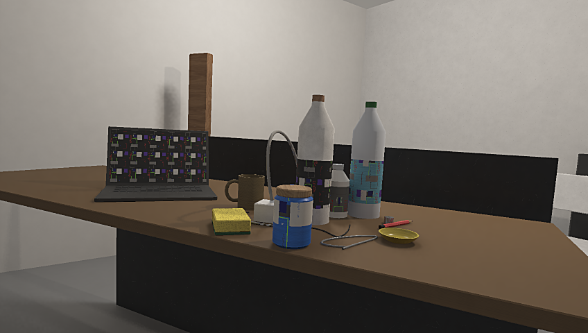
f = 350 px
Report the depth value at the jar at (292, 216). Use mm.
650 millimetres
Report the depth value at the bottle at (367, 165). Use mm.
929 millimetres
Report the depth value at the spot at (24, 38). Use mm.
2286 millimetres
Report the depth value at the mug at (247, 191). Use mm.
962 millimetres
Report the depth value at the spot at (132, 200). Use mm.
999 millimetres
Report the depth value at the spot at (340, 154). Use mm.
1362 millimetres
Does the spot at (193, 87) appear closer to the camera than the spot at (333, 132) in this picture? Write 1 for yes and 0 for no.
0
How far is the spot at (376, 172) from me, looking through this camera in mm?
933 millimetres
